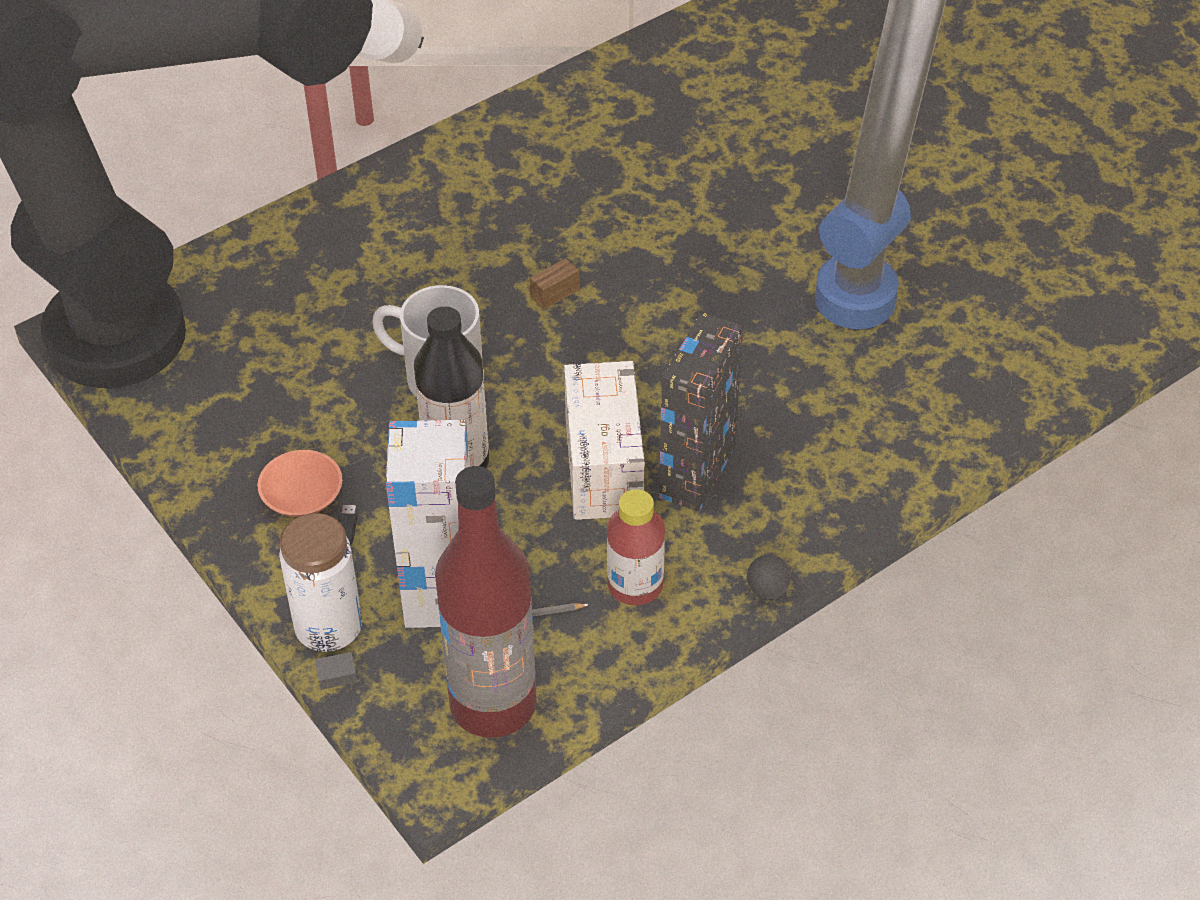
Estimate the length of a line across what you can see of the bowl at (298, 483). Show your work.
Physical span ~ 7.7 cm
Opposite edges: (258, 483), (341, 483)
Span in the image = 341 - 258 = 83 px
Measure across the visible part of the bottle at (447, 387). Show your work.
Physical span ~ 6.0 cm
Opposite edges: (416, 390), (483, 385)
Span in the image = sqrt((483 - 416)**2 + (390 - 385)**2) = 67 px
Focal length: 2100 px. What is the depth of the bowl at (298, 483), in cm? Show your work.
Distance from the camera = focal length * physical span / span in the image = 2100 * 7.7 / 83 = 194.8 cm
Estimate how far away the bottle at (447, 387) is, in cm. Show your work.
Distance from the camera = focal length * physical span / span in the image = 2100 * 6.0 / 67 = 188.1 cm
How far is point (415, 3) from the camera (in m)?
2.69
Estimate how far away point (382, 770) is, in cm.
178.0
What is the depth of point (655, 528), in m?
1.83
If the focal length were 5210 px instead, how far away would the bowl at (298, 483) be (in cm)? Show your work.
Distance from the camera = focal length * physical span / span in the image = 5210 * 7.7 / 83 = 483.3 cm
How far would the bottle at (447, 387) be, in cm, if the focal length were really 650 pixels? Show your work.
Distance from the camera = focal length * physical span / span in the image = 650 * 6.0 / 67 = 58.2 cm
